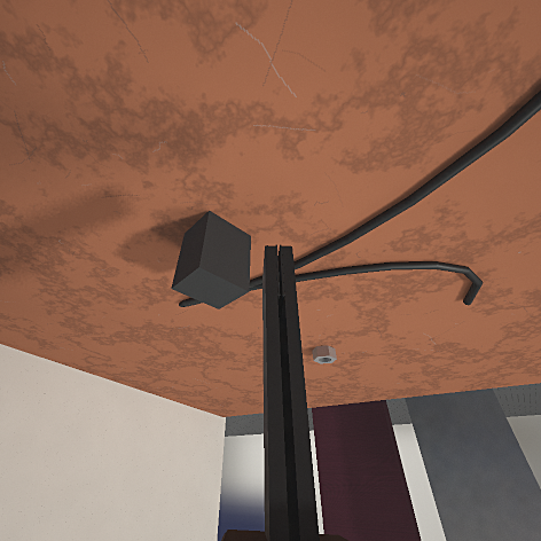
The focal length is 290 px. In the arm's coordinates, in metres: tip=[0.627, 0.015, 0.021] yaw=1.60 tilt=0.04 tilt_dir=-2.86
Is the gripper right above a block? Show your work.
Block: at (213, 261)
Where the gripper would land: (271, 152)
Offset right in the picture ~ -0.035 m
Offset up in the picture ~ -0.054 m
Picture right, in the arm's axes = (cos(yaw), sin(yaw)) = (cos(1.60), sin(1.60)) = (-0.029, 1.000)
Picture up, in the arm's axes = (-sin(yaw), cos(yaw)) = (-1.000, -0.029)
Move = offset right * picture right + offset up * picture up = -0.035 * (-0.029, 1.000) + (-0.054) * (-1.000, -0.029) = (0.055, -0.033) m
Target = tip + move = (0.627, 0.015) + (0.055, -0.033) = (0.682, -0.018) m
Distance to move = sqrt(0.055**2 + (-0.033)**2) = 0.064 m
Lined up (within 0.02 m)? 0.064 >= 0.02, so no
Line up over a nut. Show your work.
Nut: at (324, 352)
Where the gripper would land: (271, 152)
Offset right in the picture ~ 0.084 m
Offset up in the picture ~ -0.281 m
Picture right, in the arm's axes = (cos(yaw), sin(yaw)) = (cos(1.60), sin(1.60)) = (-0.029, 1.000)
Picture up, in the arm's axes = (-sin(yaw), cos(yaw)) = (-1.000, -0.029)
Move = offset right * picture right + offset up * picture up = 0.084 * (-0.029, 1.000) + (-0.281) * (-1.000, -0.029) = (0.279, 0.092) m
Target = tip + move = (0.627, 0.015) + (0.279, 0.092) = (0.906, 0.107) m
Distance to move = sqrt(0.279**2 + 0.092**2) = 0.294 m
Lined up before the move (within 0.02 m)? 0.294 >= 0.02, so no
